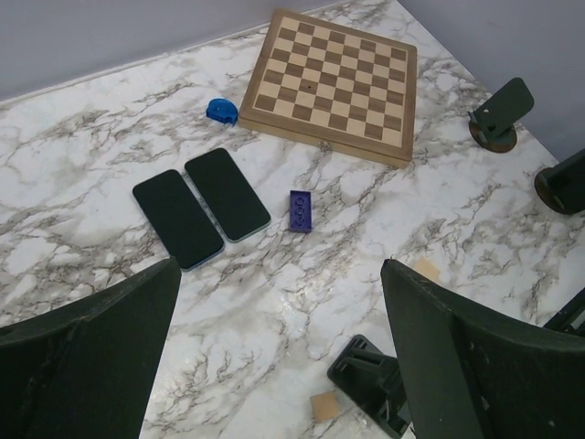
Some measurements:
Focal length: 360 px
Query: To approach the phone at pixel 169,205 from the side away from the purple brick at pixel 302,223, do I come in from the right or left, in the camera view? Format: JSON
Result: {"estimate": "left"}
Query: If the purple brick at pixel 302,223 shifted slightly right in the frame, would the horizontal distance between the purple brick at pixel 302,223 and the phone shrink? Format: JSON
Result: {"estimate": "no"}
